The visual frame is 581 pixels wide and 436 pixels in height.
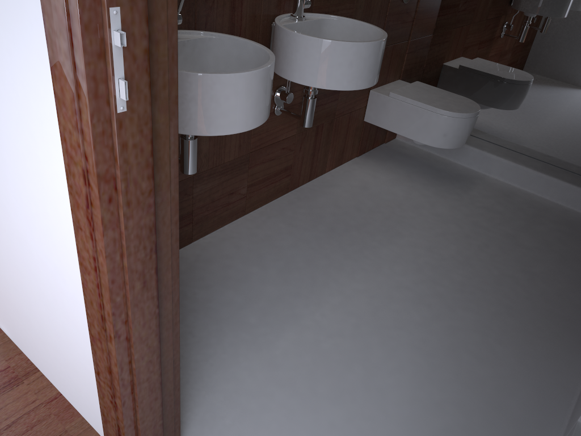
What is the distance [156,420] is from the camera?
1.12m

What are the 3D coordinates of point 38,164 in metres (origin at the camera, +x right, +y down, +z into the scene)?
(-0.48, -0.10, 0.95)

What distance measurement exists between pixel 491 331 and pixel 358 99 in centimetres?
138

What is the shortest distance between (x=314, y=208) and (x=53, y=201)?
157cm

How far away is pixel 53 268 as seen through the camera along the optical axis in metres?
1.10

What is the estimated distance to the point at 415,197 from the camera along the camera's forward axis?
2.64 m

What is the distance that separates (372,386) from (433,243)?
0.91 metres

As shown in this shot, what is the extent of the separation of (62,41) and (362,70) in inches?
50.0

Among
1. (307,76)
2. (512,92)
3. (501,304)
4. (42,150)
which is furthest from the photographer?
(512,92)

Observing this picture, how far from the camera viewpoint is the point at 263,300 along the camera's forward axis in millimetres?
1850

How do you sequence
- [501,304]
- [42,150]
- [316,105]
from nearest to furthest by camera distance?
[42,150] < [501,304] < [316,105]

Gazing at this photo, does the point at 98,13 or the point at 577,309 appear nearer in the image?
the point at 98,13

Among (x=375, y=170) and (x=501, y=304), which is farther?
(x=375, y=170)

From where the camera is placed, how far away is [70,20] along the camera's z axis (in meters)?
0.62

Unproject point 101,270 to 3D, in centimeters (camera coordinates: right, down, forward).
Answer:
(-31, 9, 83)

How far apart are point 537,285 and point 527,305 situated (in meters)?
0.17

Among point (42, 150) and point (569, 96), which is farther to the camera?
point (569, 96)

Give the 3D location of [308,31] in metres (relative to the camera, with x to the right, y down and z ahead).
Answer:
(0.07, -0.72, 1.95)

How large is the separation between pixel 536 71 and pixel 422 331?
5.75ft

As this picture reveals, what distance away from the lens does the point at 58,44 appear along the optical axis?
2.12 ft

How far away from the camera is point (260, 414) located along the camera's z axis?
1452 mm

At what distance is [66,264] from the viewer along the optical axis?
105 centimetres

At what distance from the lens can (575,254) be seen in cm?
236
